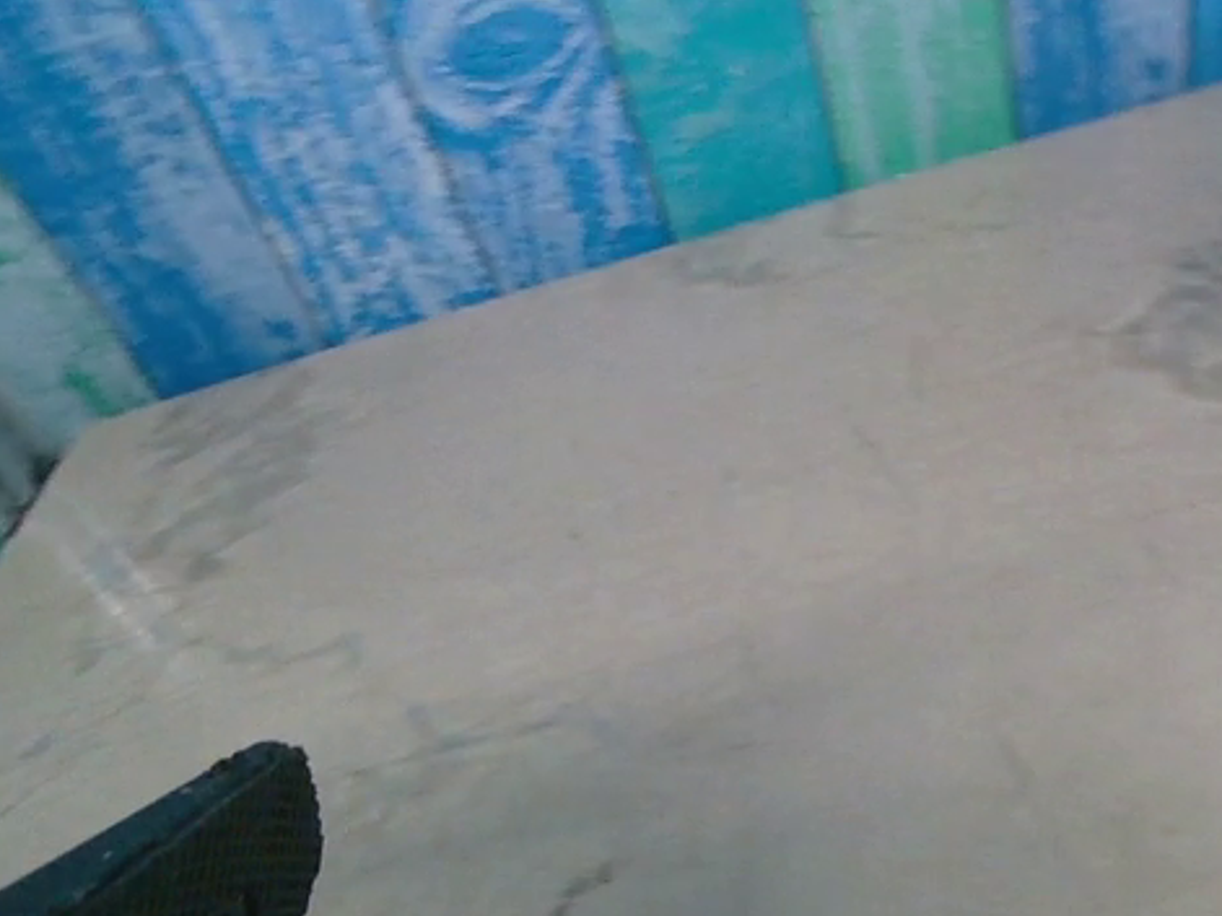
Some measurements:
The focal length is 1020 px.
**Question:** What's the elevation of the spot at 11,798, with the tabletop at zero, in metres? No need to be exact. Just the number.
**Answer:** 0.00

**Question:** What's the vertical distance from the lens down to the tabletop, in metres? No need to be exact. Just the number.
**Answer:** 0.23

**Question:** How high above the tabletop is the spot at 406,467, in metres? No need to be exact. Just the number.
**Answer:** 0.00

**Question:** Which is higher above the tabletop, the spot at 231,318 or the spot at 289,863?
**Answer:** spot at 289,863

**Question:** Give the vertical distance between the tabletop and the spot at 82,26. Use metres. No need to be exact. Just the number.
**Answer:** 0.17

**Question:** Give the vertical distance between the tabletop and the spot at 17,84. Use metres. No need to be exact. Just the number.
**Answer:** 0.15

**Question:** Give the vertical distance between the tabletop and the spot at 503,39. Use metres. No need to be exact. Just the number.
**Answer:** 0.11

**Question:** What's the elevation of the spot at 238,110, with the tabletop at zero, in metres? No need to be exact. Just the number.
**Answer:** 0.12

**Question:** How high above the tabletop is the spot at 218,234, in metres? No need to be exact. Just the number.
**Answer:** 0.07

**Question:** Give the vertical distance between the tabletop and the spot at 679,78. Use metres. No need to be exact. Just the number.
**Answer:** 0.07

